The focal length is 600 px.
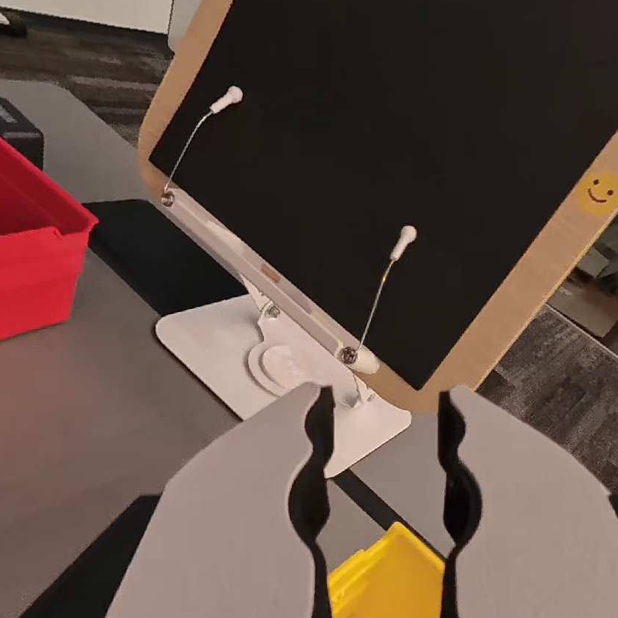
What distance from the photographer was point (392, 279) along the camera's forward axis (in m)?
0.409

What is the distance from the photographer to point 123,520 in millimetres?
90

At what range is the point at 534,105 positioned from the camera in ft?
1.247

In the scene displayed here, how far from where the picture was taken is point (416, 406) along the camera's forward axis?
39.4 centimetres

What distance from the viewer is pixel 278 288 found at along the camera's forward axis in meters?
0.431

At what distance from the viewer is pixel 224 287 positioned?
67.5cm

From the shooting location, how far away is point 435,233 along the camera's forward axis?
399mm

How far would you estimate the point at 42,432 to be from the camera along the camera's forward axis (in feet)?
1.479
